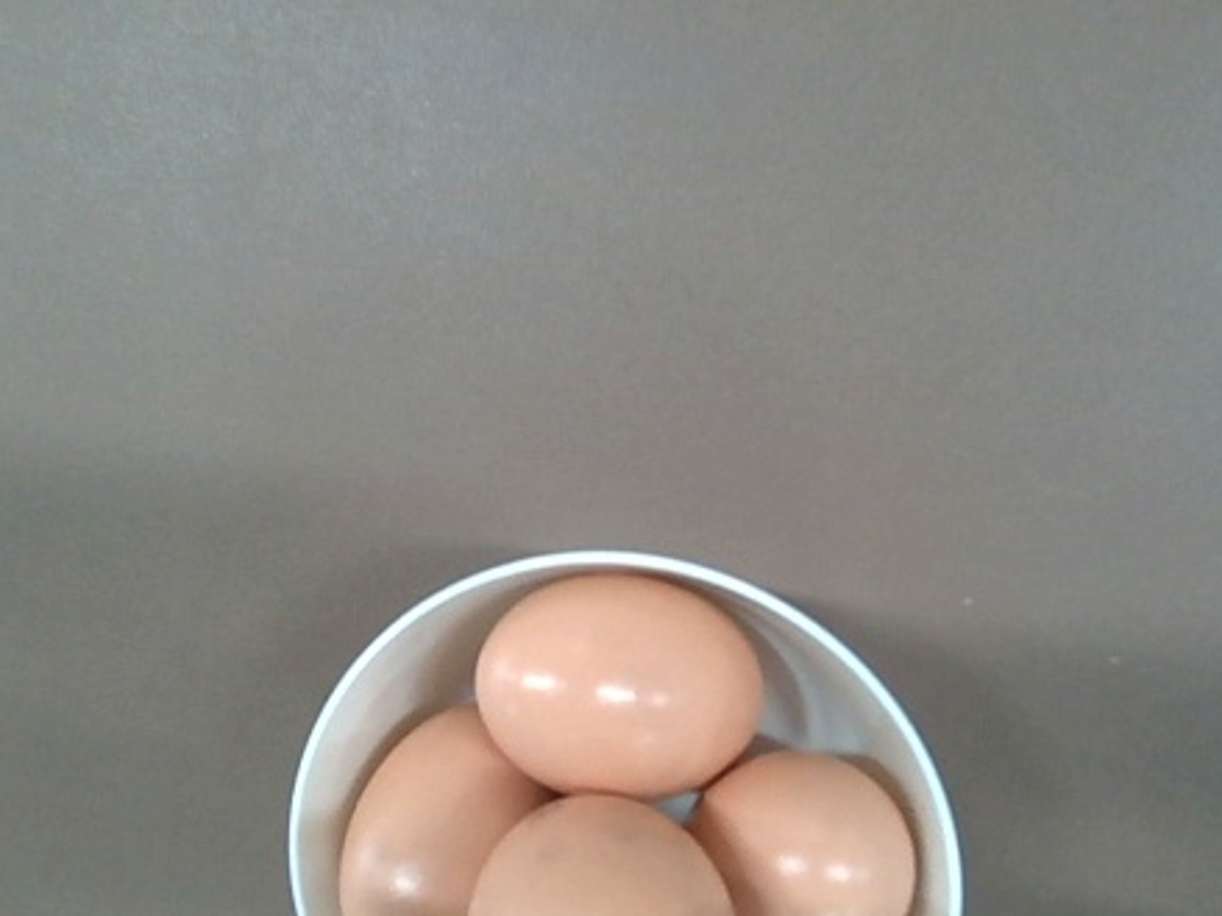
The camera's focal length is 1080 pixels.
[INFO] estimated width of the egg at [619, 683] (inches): 2.0
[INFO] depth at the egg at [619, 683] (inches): 7.2
